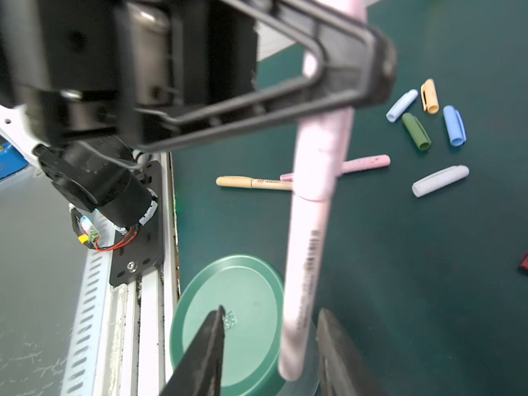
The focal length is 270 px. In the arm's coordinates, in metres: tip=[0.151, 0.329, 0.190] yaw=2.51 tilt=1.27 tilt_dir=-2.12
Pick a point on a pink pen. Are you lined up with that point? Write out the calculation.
Pink pen: pixel (305, 254)
Spot straight below the gripper: (279, 340)
Offset right in the image ≈ 0.017 m
Offset up in the image ≈ 0.015 m
Image right, in the arm's axes = (cos(yaw), sin(yaw)) = (cos(2.51), sin(2.51)) = (-0.807, 0.590)
Image up, in the arm's axes = (-sin(yaw), cos(yaw)) = (-0.590, -0.807)
Move = offset right · image right + offset up · image up = 0.017 · (-0.807, 0.590) + 0.015 · (-0.590, -0.807) = (-0.023, -0.002) m
New position = tip + move = (0.151, 0.329) + (-0.023, -0.002) = (0.128, 0.327) m
Length of the move = √((-0.023)² + (-0.002)²) = 0.023 m
Lined up (within 0.02 m)? 0.023 ≥ 0.02, so no
